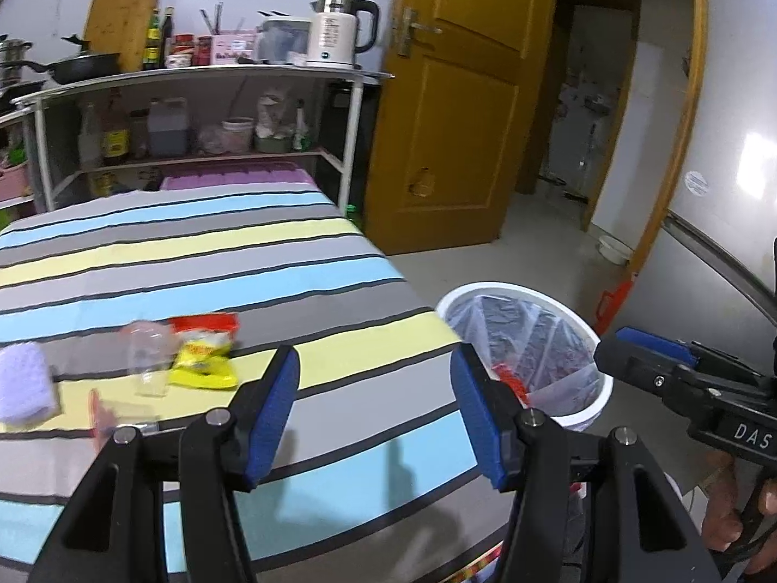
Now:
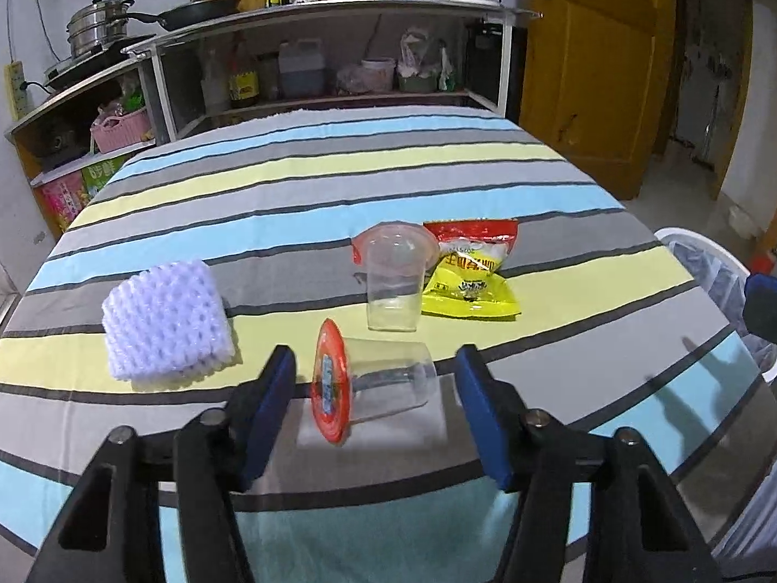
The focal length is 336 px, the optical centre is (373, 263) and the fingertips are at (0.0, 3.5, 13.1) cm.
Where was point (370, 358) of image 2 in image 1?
[126, 415]
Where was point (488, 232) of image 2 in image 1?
[215, 324]
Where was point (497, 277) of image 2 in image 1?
[218, 359]
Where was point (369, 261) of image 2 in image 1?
[133, 347]
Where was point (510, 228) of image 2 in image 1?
[233, 319]
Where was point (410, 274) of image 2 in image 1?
[162, 355]
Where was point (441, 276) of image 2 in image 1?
[182, 357]
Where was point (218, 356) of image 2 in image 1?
[48, 409]
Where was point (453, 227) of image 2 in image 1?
[191, 320]
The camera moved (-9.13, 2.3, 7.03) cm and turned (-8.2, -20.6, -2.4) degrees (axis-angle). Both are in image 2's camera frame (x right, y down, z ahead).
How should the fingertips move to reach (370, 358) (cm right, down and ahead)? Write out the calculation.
Same point in image 1: (126, 415)
Lens distortion: too large to triangulate
Estimated depth ~ 11.8 cm
Right of the camera = (x - centre x) * depth / focal length = (370 - 373) * 11.8 / 336 = -0.1 cm
Down from the camera = (y - centre y) * depth / focal length = (358 - 263) * 11.8 / 336 = 3.3 cm
From the fingertips = (right, down, depth) - fingertips = (-0.1, 3.3, 11.8) - (0.0, 3.5, 13.1) = (-0.1, -0.2, -1.3) cm
Between the fingers? yes
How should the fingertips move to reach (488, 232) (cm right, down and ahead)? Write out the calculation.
Same point in image 1: (215, 324)
Lens distortion: too large to triangulate
Estimated depth ~ 17.2 cm
Right of the camera ~ 6.2 cm
Down from the camera ~ -1.7 cm
From the fingertips = (right, down, depth) - fingertips = (6.2, -1.7, 17.2) - (0.0, 3.5, 13.1) = (6.2, -5.2, 4.1) cm
Between the fingers? no
